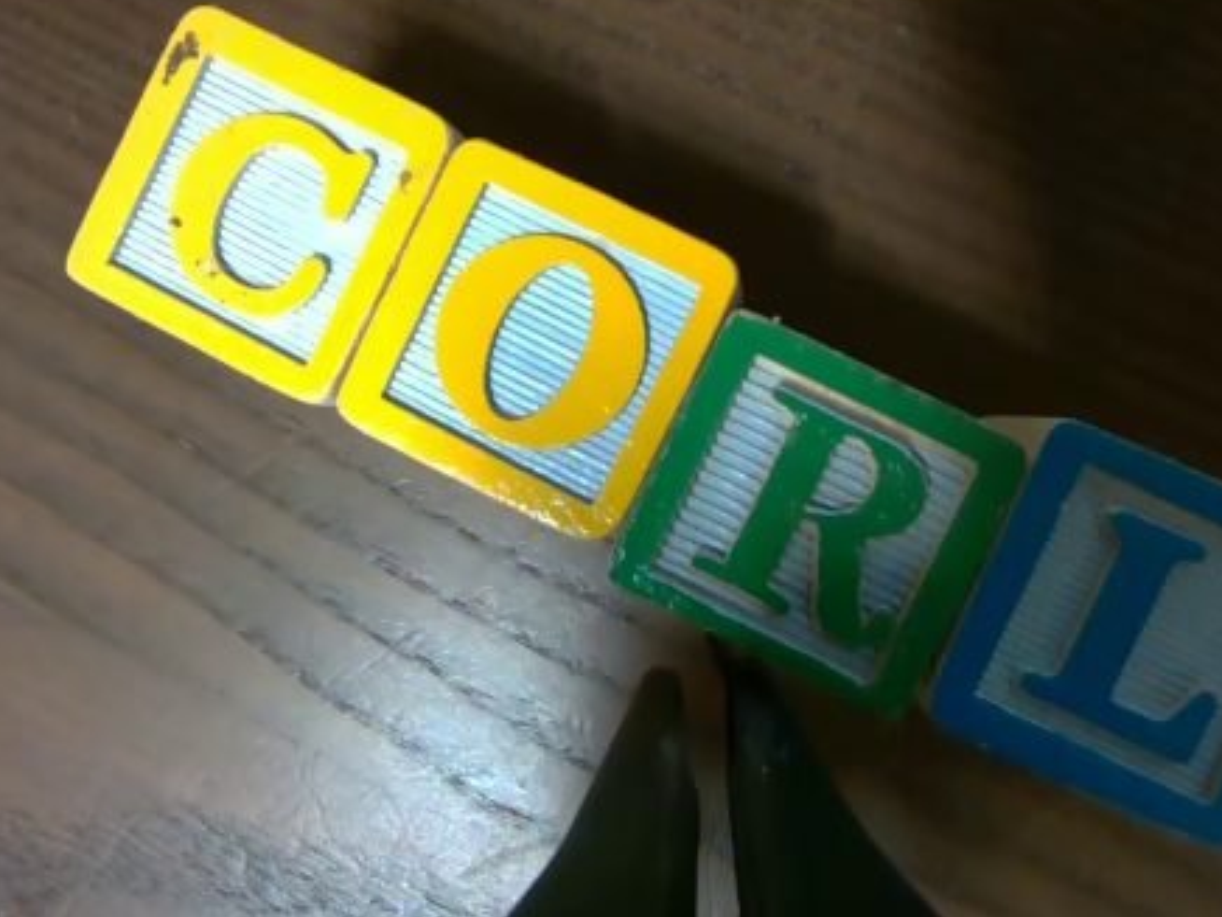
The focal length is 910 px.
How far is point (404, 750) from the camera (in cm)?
11.3
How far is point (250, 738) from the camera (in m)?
0.11
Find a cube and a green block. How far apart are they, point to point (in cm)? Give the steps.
Cube: pixel (1139, 651), depth ≈ 7.9 cm
Green block: pixel (828, 492), depth ≈ 8.1 cm
Offset in the image plane ≈ 3.0 cm
Depth offset = 8.1 - 7.9 = 0.2 cm
Total distance = √(offset in the image plane² + depth offset²) = √(3.0² + 0.2²) = 3.0 cm
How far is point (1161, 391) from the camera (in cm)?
10.7
